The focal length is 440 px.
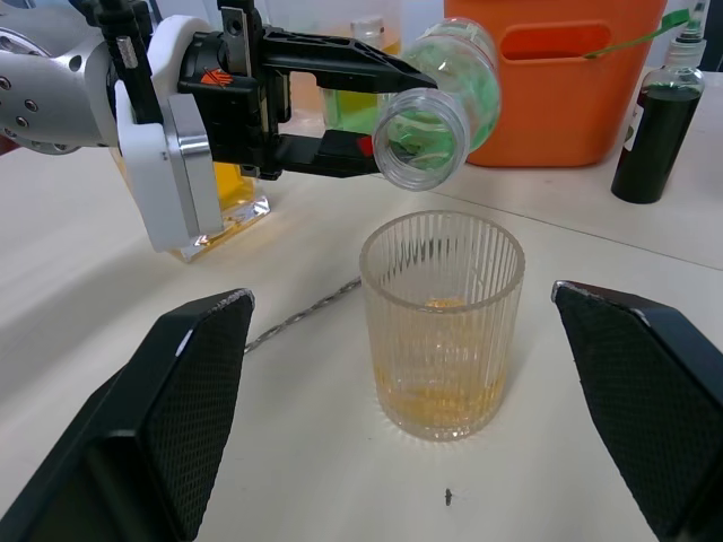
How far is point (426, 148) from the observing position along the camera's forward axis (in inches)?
7.35

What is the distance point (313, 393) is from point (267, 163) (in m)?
0.13

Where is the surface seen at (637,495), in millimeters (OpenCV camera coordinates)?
(47, 39, 74)

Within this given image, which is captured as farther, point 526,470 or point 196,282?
point 196,282

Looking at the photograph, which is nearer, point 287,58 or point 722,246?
point 287,58

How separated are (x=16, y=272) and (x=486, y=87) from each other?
0.39m

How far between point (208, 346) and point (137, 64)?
105mm

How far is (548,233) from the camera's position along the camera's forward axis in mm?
336

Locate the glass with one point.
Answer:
[443, 321]

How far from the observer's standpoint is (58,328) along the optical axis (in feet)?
1.01

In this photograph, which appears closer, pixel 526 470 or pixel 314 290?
pixel 526 470

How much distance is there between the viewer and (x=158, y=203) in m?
0.15

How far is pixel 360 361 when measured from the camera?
0.858 ft

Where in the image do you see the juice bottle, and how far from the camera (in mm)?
(443,98), 179 mm

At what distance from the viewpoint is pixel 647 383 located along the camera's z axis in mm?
70

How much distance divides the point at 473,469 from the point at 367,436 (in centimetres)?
5.4

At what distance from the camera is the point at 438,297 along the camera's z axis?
8.74 inches

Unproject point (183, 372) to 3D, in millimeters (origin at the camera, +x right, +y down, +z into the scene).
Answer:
(-27, 16, 65)

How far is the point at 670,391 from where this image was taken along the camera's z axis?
6.5 cm
